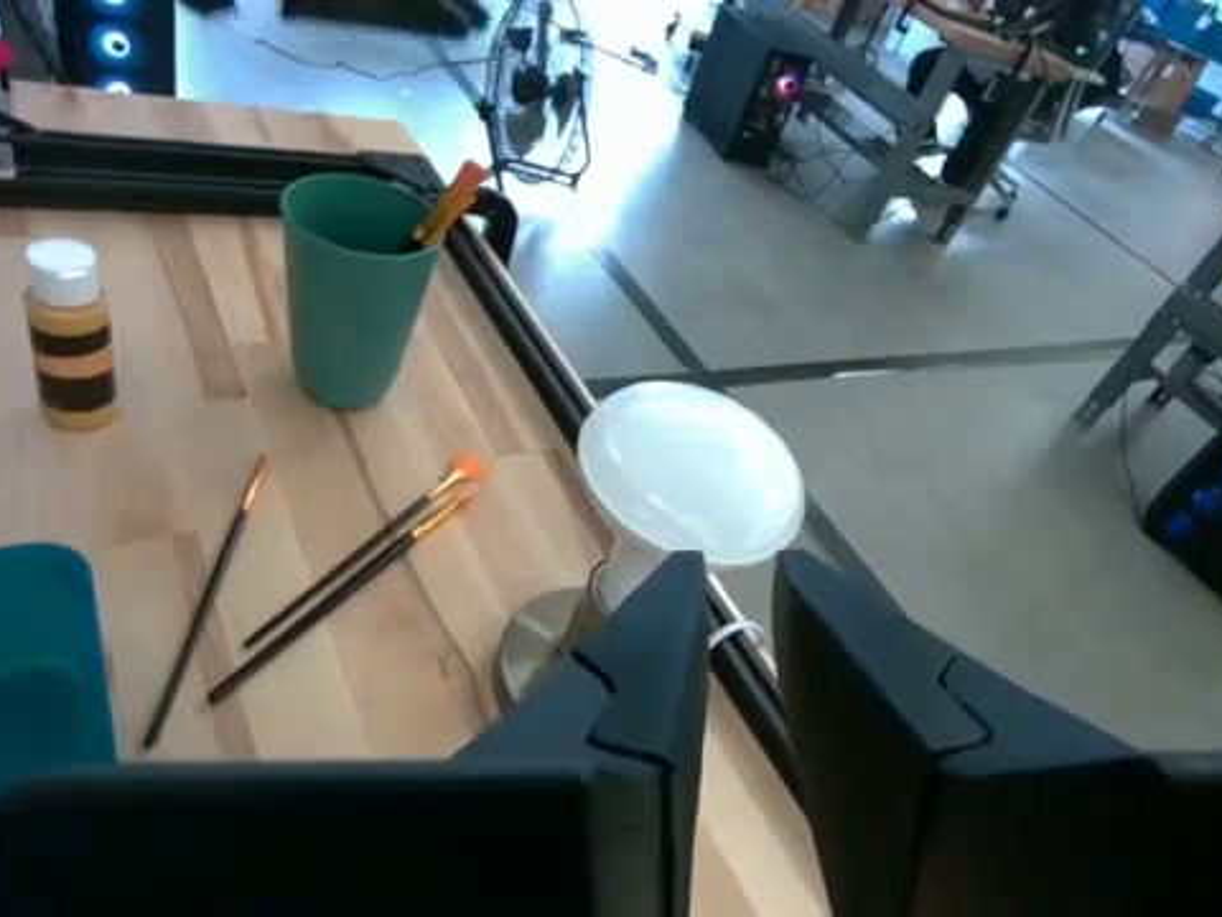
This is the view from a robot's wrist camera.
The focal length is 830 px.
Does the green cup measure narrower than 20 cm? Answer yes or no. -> Yes
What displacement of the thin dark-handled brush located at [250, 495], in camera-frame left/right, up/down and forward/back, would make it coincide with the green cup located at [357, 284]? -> Right by 5.6 cm; up by 11.4 cm; forward by 0.5 cm
